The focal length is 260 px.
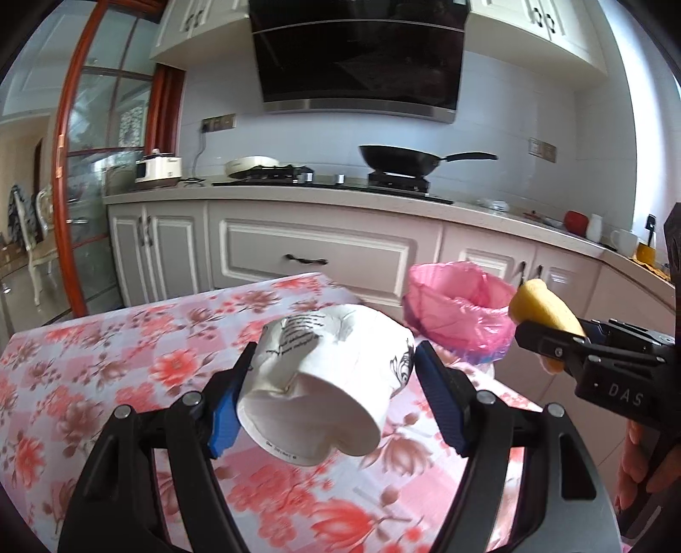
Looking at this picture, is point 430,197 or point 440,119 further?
point 440,119

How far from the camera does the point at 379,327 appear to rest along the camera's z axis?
103 mm

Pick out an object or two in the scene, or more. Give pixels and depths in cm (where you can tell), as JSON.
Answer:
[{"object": "desk", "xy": [107, 362]}, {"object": "crushed cup", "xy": [328, 383], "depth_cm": 7.1}]

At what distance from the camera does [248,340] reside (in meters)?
0.367

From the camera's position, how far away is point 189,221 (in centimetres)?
81.8

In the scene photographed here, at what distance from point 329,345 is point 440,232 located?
2.088 feet

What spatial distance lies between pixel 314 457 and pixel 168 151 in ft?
6.095

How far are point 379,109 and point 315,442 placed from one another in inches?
47.49

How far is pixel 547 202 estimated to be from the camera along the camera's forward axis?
971mm

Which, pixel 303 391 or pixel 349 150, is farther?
pixel 349 150

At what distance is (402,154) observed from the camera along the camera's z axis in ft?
2.463

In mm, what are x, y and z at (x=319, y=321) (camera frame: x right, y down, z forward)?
(-7, 16, 99)

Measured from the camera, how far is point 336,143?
113.8 centimetres

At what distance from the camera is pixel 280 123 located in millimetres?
1151

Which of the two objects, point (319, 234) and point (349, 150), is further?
point (349, 150)

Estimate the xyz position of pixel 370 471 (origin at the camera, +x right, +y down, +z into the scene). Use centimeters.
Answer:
(2.9, 17.7, 19.4)

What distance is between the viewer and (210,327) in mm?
385

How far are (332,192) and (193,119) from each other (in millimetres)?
1320
